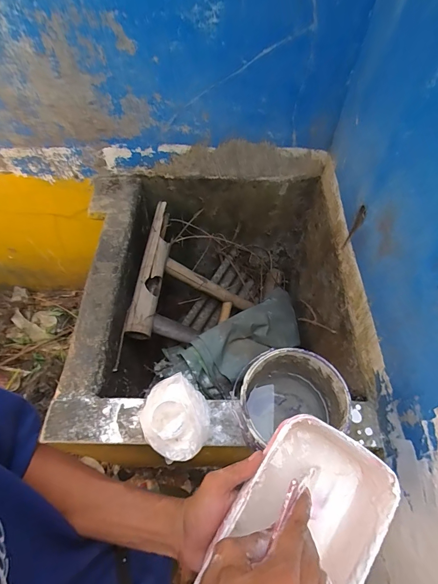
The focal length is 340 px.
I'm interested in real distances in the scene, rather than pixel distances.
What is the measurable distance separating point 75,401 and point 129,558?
385 millimetres

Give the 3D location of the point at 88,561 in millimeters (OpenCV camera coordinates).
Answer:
(-139, 285, 355)

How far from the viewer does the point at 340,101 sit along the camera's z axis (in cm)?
94.3

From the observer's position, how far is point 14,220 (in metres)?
1.39

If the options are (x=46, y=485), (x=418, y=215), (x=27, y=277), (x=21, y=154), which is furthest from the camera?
(x=27, y=277)

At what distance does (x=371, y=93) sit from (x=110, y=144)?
0.76 meters

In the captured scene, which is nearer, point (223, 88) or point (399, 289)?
point (399, 289)

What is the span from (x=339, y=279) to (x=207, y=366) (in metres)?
0.48

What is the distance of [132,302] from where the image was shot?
1.02 metres

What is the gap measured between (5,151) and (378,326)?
48.63 inches

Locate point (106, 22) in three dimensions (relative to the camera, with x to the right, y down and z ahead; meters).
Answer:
(-0.274, -0.653, 0.814)

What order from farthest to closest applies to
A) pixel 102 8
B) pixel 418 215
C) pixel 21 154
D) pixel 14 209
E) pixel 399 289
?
pixel 14 209 → pixel 21 154 → pixel 102 8 → pixel 399 289 → pixel 418 215

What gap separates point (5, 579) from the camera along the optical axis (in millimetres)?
251

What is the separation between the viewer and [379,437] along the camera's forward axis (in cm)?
70.7

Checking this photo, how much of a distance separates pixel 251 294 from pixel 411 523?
1.13m

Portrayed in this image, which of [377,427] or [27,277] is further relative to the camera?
[27,277]

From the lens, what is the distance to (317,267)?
48.19 inches

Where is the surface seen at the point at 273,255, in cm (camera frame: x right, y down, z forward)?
(25.4, -17.1, 156.4)

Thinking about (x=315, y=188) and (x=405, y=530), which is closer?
(x=405, y=530)

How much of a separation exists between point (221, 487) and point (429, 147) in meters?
0.61

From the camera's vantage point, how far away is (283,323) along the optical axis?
48.00 inches

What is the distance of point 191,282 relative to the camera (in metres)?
1.24

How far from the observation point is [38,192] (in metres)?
1.26
